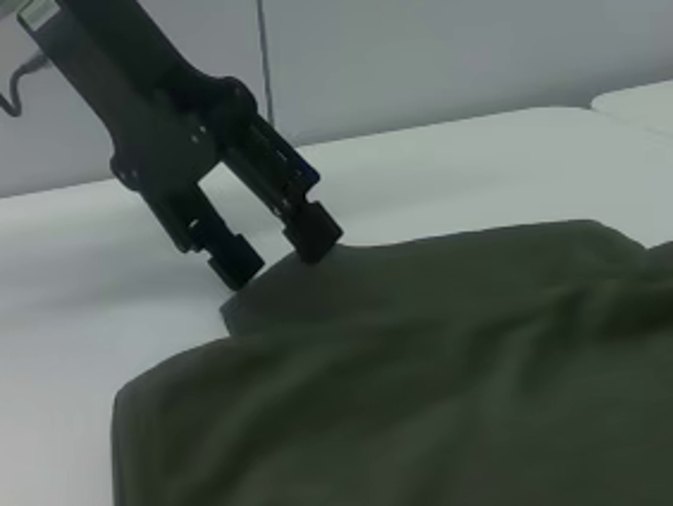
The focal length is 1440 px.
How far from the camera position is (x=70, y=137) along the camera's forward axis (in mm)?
834

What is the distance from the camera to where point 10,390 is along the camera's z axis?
0.570 meters

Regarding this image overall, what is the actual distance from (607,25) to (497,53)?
0.082 m

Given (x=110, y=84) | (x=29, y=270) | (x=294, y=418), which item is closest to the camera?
(x=294, y=418)

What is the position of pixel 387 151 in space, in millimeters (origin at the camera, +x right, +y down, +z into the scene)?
(30, -60, 852)

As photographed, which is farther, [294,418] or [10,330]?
[10,330]

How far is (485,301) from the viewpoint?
1.900 feet

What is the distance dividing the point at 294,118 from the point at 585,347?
391 millimetres

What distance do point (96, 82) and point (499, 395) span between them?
0.217m

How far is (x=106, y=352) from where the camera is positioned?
1.955ft

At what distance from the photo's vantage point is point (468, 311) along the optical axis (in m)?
0.568

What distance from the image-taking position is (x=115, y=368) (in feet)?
1.899

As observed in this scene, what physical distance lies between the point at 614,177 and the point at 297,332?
0.269 metres

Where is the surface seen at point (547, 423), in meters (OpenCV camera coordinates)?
(0.069, 0.055, 0.476)

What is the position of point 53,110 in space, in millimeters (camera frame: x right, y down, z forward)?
(-162, -81, 826)

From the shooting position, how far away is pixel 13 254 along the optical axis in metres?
0.728

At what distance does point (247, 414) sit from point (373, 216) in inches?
9.88

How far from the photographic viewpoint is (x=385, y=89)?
899mm

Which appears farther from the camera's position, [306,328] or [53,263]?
[53,263]

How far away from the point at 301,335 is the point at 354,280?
8.0 cm

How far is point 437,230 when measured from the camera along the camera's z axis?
702mm

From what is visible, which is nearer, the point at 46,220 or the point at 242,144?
the point at 242,144

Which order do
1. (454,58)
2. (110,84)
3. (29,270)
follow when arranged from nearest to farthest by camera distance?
1. (110,84)
2. (29,270)
3. (454,58)
